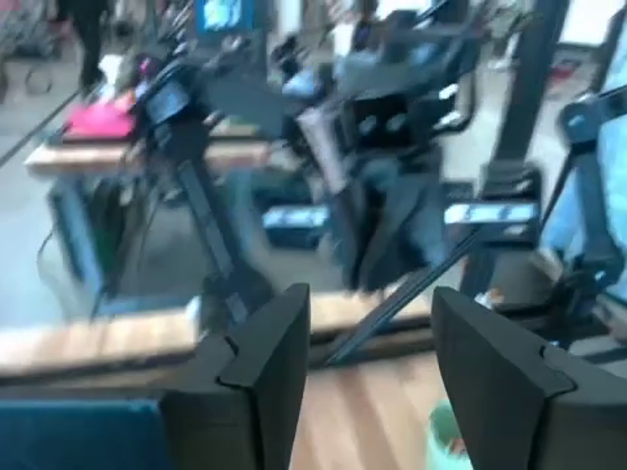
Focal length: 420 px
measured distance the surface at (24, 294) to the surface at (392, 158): 236.1 centimetres
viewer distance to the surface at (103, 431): 3.5 centimetres
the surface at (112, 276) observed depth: 183.2 centimetres
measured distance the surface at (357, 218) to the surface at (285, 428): 17.7 centimetres
